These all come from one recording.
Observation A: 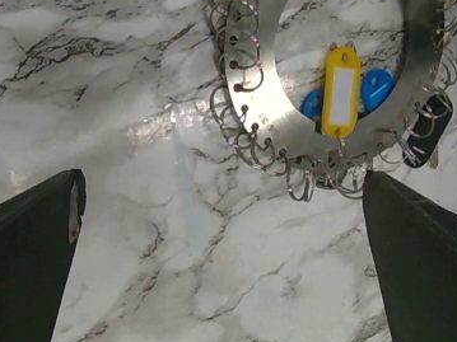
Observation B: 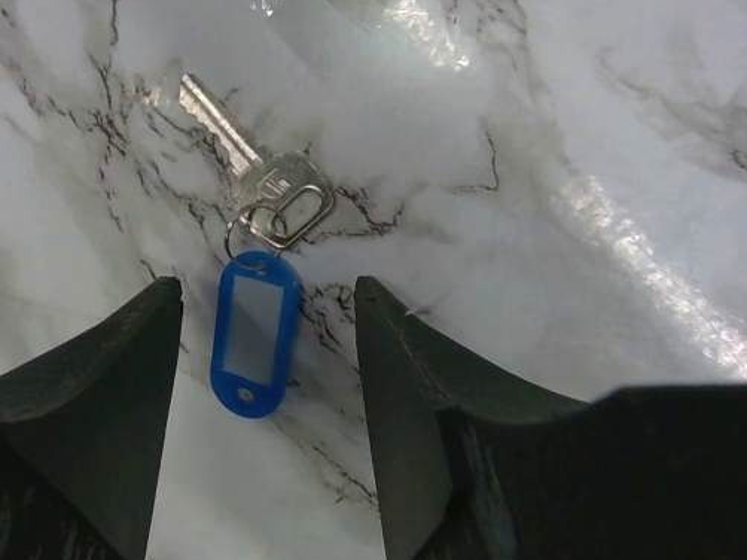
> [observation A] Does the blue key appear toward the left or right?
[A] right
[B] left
A
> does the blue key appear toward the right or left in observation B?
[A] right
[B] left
B
